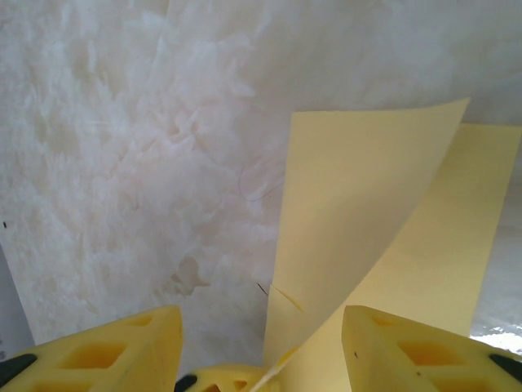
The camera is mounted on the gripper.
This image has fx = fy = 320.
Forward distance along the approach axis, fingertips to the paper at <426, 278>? The paper at <426, 278> is 4.2 centimetres ahead.
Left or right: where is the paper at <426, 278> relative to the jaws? right
